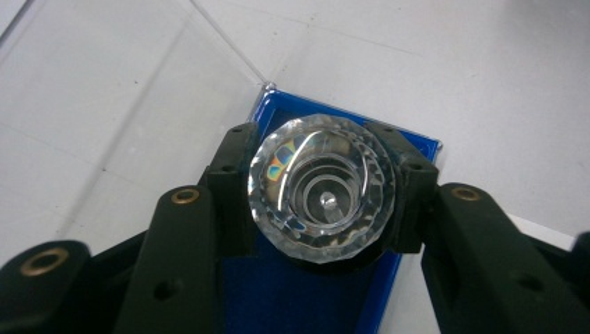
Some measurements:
- Teleop here, how wide is the round crystal knob so I can set the jaws?
(A) 23 mm (B) 41 mm
- B
